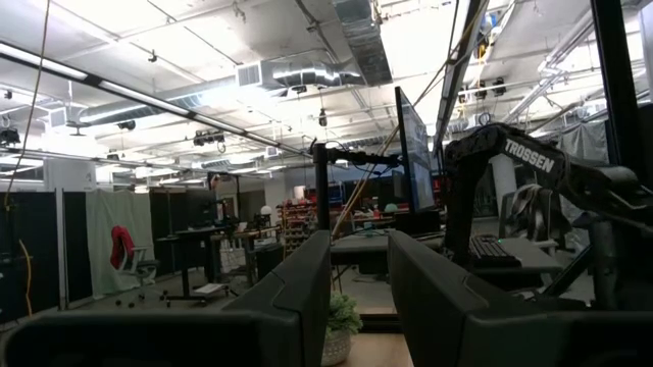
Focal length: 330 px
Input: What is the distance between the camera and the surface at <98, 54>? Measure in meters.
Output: 3.17
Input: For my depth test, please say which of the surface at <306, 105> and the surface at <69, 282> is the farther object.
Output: surface at <306, 105>
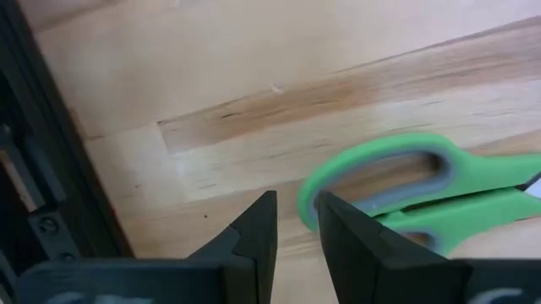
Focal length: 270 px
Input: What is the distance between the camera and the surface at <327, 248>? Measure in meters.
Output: 0.09
